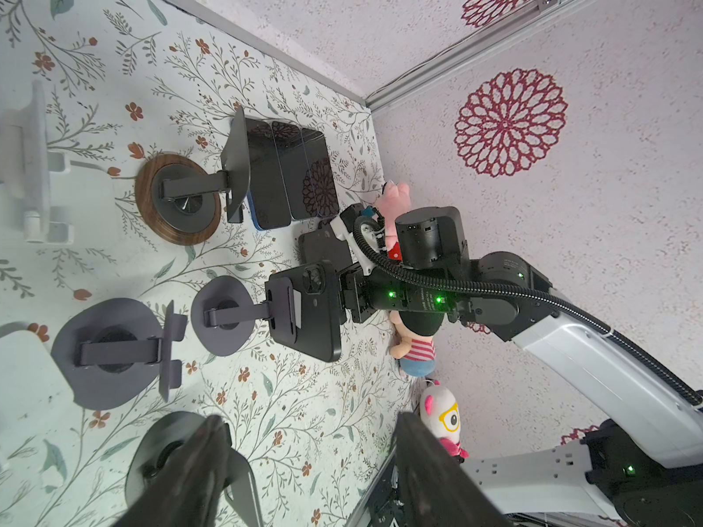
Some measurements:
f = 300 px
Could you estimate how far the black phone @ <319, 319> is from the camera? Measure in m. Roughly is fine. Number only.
0.22
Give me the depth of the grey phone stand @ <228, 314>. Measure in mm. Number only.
304
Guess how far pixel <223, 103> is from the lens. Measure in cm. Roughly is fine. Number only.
37
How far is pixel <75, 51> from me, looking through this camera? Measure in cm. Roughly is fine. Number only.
24
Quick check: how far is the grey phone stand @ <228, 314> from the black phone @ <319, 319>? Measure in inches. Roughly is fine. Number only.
5
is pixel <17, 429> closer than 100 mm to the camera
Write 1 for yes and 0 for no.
0
